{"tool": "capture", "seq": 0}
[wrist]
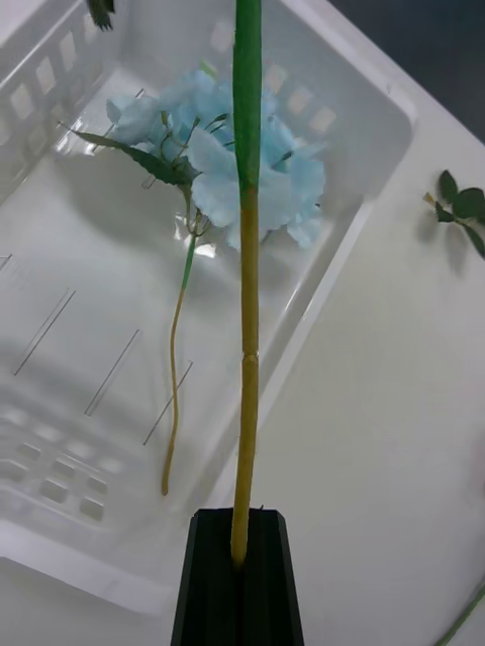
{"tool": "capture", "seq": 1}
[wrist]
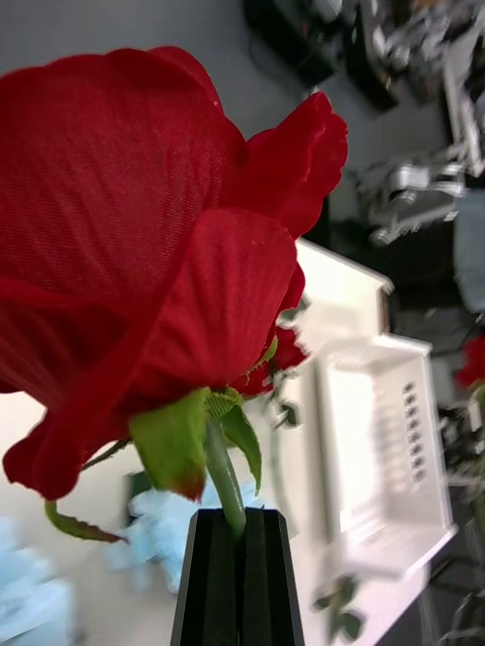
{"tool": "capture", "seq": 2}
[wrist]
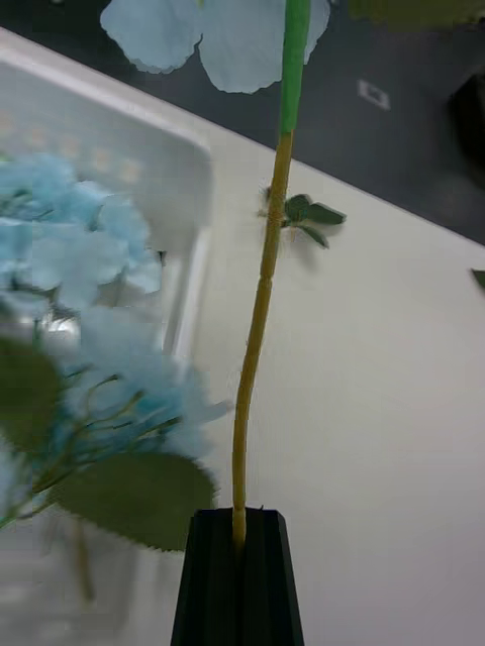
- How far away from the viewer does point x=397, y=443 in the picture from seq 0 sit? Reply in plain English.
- Approximately 39.5 cm.
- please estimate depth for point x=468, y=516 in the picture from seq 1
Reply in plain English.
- 331.7 cm or so.
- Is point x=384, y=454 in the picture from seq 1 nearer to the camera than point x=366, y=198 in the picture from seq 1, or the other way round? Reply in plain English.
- Point x=384, y=454 in the picture from seq 1 is nearer the lens.
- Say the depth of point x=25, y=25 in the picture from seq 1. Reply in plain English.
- Maybe 123.6 cm.
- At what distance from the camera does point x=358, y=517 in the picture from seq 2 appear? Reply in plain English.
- About 38.1 cm from the camera.
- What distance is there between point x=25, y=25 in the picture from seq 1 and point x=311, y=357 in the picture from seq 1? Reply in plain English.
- Looks like 139.0 cm.
